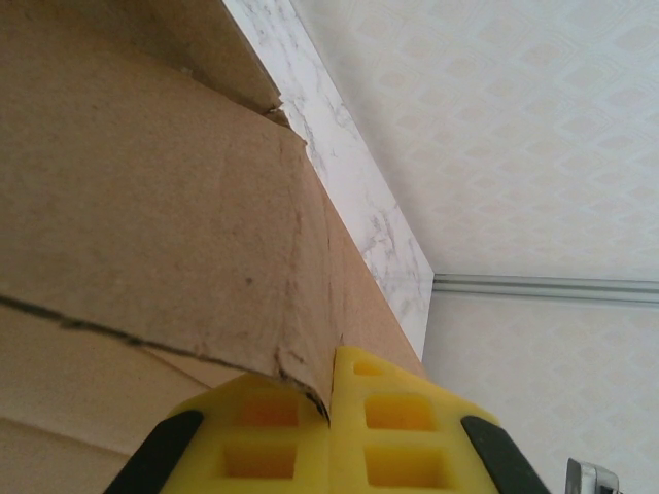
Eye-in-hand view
Prompt: What's the distance from my viewpoint to the surface at (244, 317)? Reply in plain English.
Response: 6.3 centimeters from the camera.

Prompt: What's the distance from my viewpoint to the surface at (264, 320)? Reply in plain English.
Response: 6.5 centimeters from the camera.

Prompt: What's the distance from my viewpoint to the surface at (552, 424)? Reply in plain English.
Response: 65.2 centimeters from the camera.

